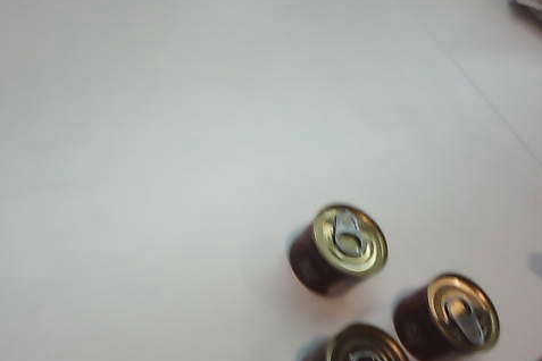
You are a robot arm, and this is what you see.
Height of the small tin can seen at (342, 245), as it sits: 36 millimetres
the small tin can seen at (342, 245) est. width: 63 millimetres
